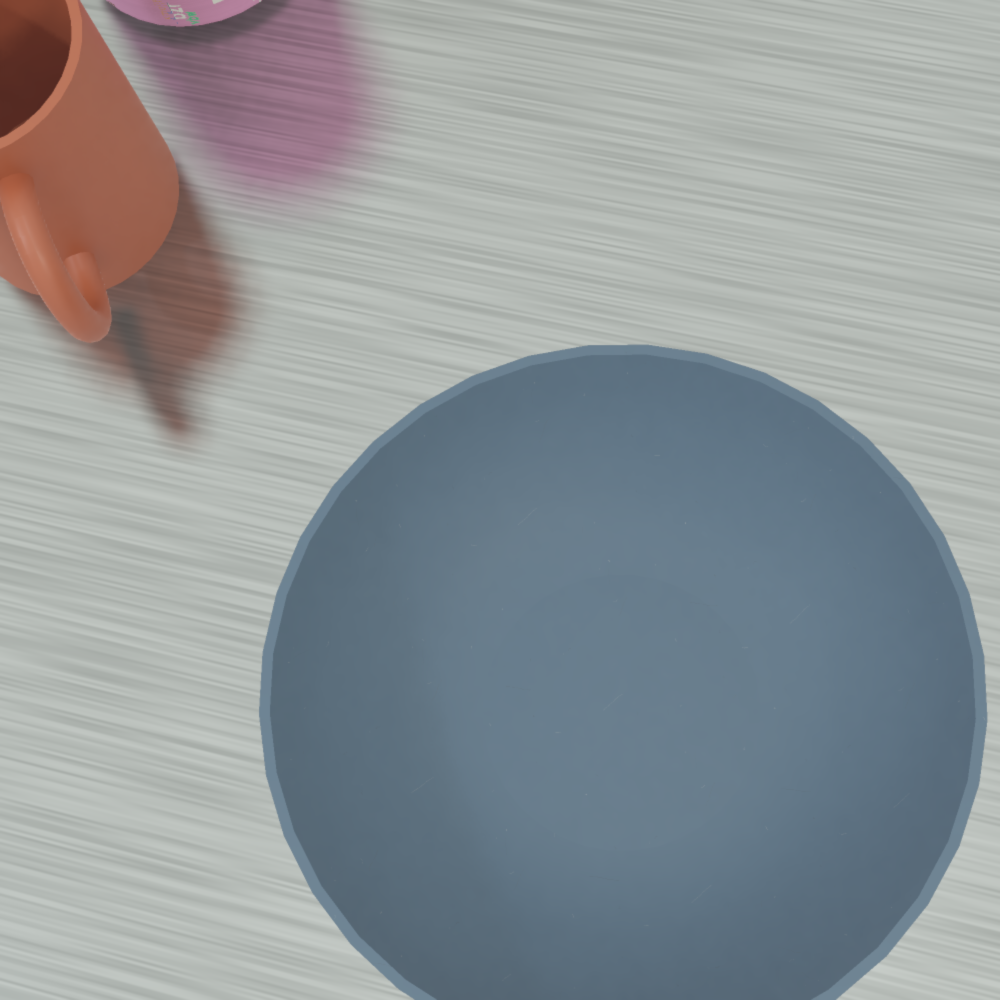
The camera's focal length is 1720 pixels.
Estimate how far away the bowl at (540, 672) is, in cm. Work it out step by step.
Actual size: about 19.2 cm
Edge pixels: (261, 672), (984, 672)
Size in the image = 984 - 261 = 723 px
Distance from the camera = focal length * actual size / size in the image = 1720 * 19.2 / 723 = 45.7 cm
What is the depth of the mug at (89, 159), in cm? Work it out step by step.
Actual size: about 9.1 cm
Edge pixels: (89, 16), (89, 342)
Size in the image = 342 - 16 = 326 px
Distance from the camera = focal length * actual size / size in the image = 1720 * 9.1 / 326 = 48.0 cm
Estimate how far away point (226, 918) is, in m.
0.497
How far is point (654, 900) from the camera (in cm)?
48.1
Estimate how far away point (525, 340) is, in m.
0.536
